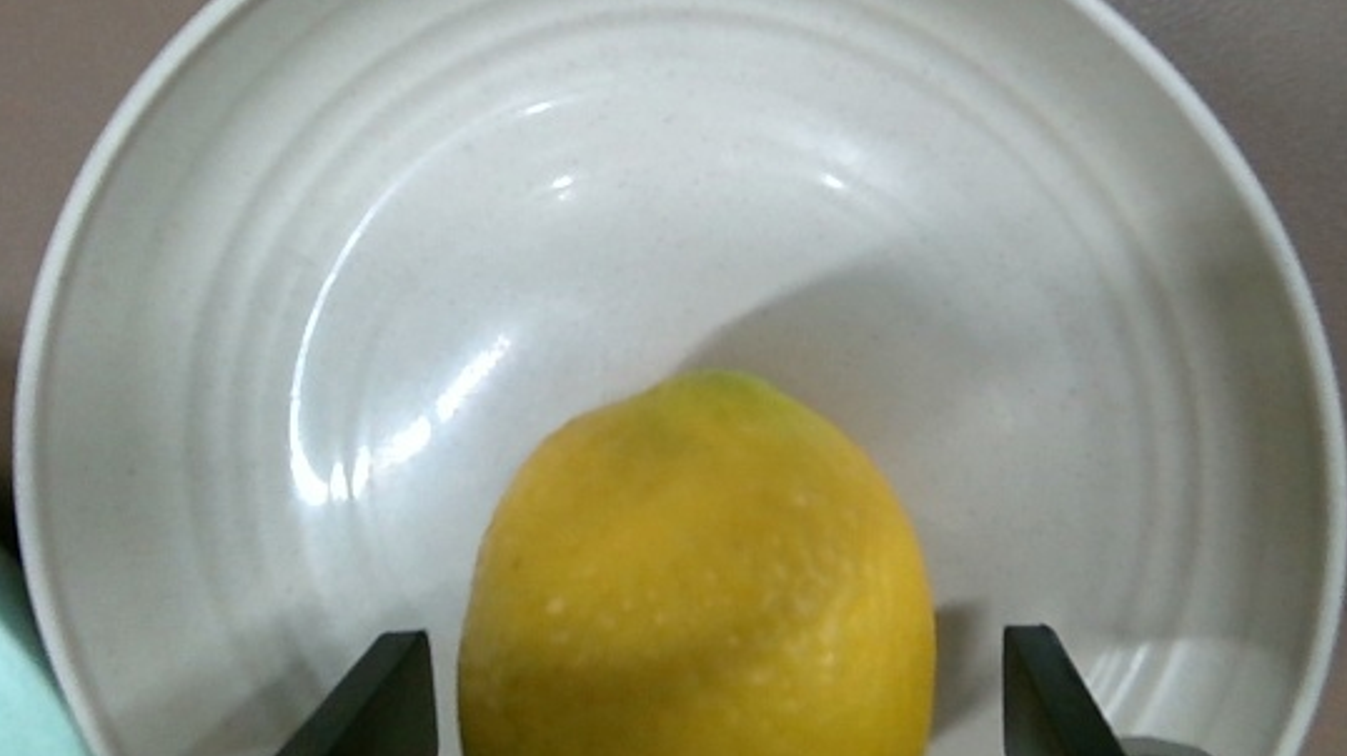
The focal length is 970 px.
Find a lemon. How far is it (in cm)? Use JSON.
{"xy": [699, 657], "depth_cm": 10.3}
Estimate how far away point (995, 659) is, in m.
0.16
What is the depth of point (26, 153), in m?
0.17
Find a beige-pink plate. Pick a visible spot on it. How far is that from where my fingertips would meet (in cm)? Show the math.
Where the fingertips would meet: pixel (721, 642), depth ≈ 16.4 cm
Beige-pink plate: pixel (682, 136), depth ≈ 14.9 cm
Forward = object depth − fingertip depth = 14.9 − 16.4 = -1.5 cm
Right of the fingertips ≈ -0.5 cm
Down from the fingertips ≈ -8.3 cm
Distance = √(forward² + right² + down²) = √((-1.5)² + (-0.5)² + (-8.3)²) = 8.4 cm
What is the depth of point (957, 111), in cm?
14.1
